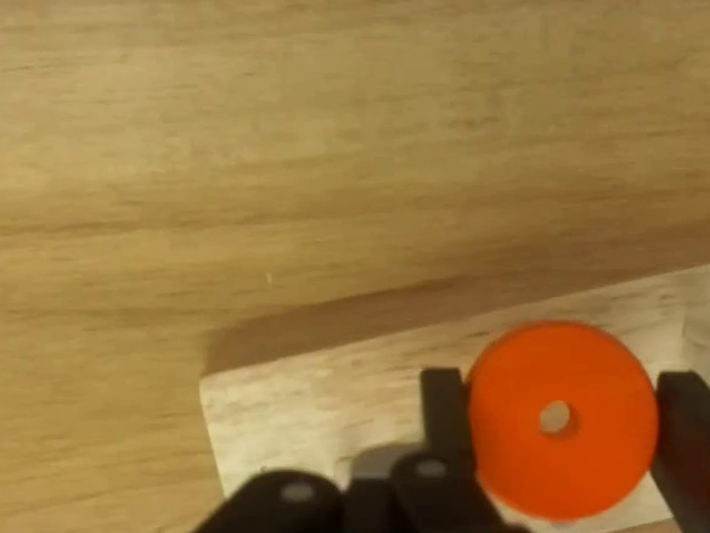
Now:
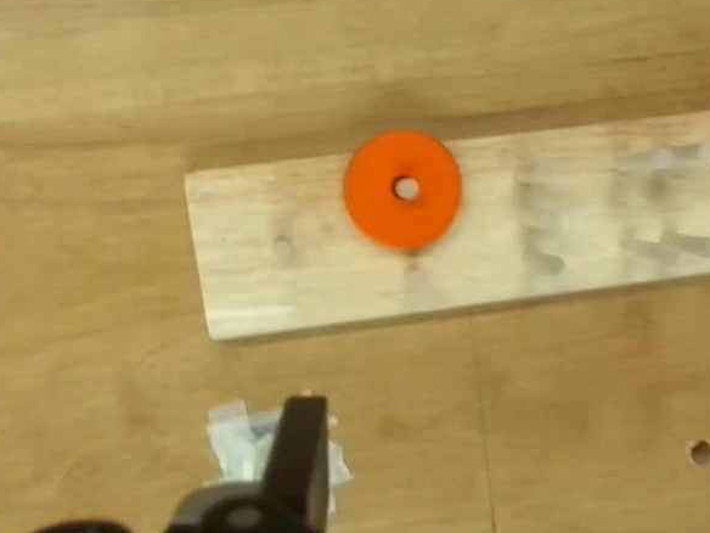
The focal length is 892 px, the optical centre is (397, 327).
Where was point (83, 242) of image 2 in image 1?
[70, 368]
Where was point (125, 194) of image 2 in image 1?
[134, 299]
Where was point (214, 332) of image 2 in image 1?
hidden
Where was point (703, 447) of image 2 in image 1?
out of view
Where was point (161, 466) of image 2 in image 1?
out of view
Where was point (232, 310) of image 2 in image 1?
hidden
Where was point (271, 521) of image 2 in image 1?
on the gripper
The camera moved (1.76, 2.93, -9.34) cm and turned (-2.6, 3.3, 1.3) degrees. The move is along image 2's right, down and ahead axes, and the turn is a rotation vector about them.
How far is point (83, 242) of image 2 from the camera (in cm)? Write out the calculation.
Match in image 1: (70, 368)
Lens distortion: small
Corrected for the turn = (70, 368) rotated by (2.6, -3.3, -1.3) degrees = (11, 336)
Shift in y = 336 − 242 = 94 px
Pixels from centre = 336 − 327 = 9 px
Depth = (focal length × move down − pixels from centre × move ahead) ÷ shift = (892 × 2.93 − 9 × (-9.34)) ÷ 94 = (2613.56 − (-84.06)) ÷ 94 = 2697.62 ÷ 94 = 28.7 cm
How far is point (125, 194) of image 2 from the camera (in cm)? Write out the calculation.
Match in image 1: (134, 299)
Lens distortion: small
Corrected for the turn = (134, 299) rotated by (2.6, -3.3, -1.3) degrees = (75, 264)
Shift in y = 264 − 194 = 70 px
Pixels from centre = 264 − 327 = -63 px
Depth = (focal length × move down − pixels from centre × move ahead) ÷ shift = (892 × 2.93 − (-63) × (-9.34)) ÷ 70 = (2613.56 − 588.42) ÷ 70 = 2025.14 ÷ 70 = 28.9 cm
